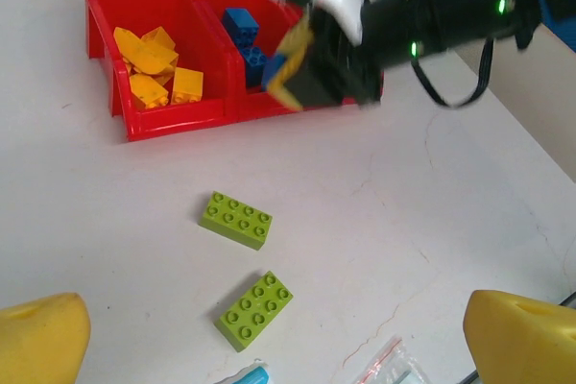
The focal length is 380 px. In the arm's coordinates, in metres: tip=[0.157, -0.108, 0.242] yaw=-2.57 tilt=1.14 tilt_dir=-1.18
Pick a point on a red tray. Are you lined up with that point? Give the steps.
Red tray: at (174, 123)
Where the gripper would land if it went straight down: below the picture
Offset right in the picture ≈ -0.031 m
Offset up in the picture ≈ 0.241 m
Picture right, in the arm's axes = (cos(yaw), sin(yaw)) = (cos(-2.57), sin(-2.57)) = (-0.841, -0.541)
Picture up, in the arm's axes = (-sin(yaw), cos(yaw)) = (0.541, -0.841)
Move = offset right × picture right + offset up × picture up = -0.031 × (-0.841, -0.541) + 0.241 × (0.541, -0.841) = (0.156, -0.186) m
Target = tip + move = (0.157, -0.108) + (0.156, -0.186) = (0.313, -0.294) m
Distance to move = √(0.156² + (-0.186)²) = 0.243 m
Lined up (within 0.02 m)? 0.243 ≥ 0.02, so no
